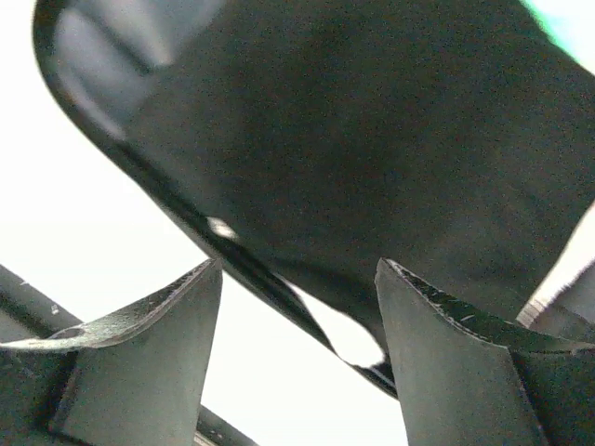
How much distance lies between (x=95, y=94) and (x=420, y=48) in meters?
0.229

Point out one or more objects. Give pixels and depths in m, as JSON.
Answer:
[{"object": "black garment", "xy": [372, 121], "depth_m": 0.213}]

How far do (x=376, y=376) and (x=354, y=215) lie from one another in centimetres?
10.5

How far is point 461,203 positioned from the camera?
0.736 ft

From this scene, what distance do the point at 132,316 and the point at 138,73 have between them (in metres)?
0.279

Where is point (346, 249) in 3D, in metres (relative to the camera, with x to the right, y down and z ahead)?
(0.029, 0.016, 0.225)

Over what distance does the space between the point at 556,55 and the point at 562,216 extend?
100 millimetres

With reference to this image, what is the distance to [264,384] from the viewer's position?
362mm

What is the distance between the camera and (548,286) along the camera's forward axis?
243mm

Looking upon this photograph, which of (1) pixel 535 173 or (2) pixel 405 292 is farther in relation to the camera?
(1) pixel 535 173

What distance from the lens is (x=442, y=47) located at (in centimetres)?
21.0

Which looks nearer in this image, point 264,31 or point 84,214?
point 264,31

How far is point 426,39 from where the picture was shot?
0.686ft

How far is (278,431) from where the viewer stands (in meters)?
0.365

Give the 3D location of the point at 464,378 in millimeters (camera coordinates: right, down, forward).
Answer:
(32, 30, 69)

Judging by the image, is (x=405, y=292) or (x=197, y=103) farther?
(x=197, y=103)

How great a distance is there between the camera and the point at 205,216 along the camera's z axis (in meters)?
0.233

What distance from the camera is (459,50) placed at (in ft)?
0.692
